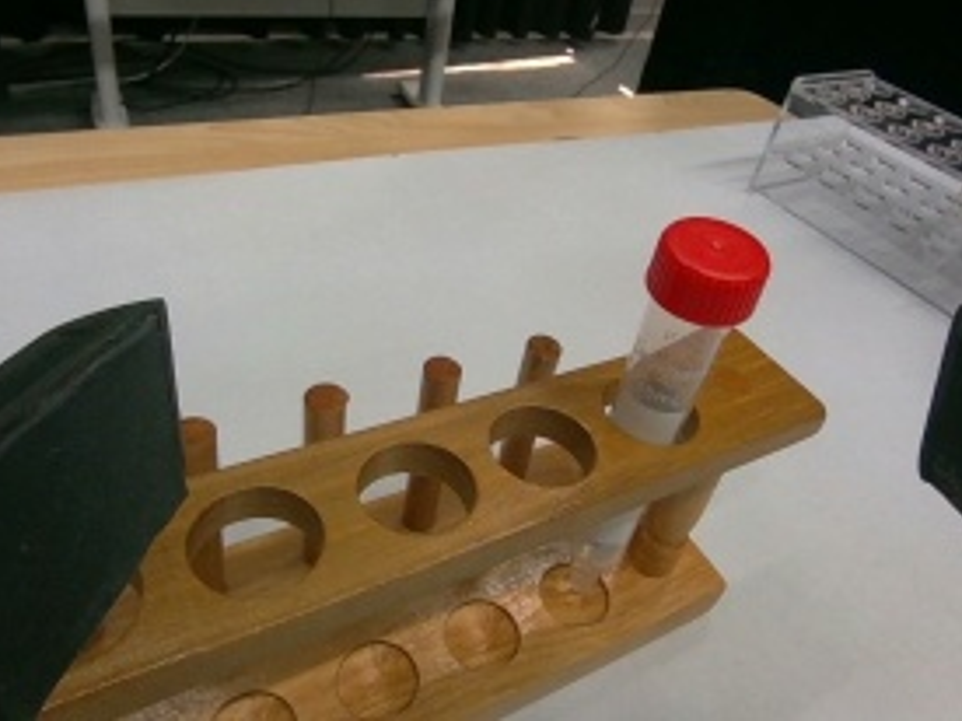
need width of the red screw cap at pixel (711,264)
I'd say 2.0 cm.
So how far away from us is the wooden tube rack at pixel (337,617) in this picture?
Depth: 12.6 cm.
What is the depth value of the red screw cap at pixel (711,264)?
Estimated at 13.8 cm.
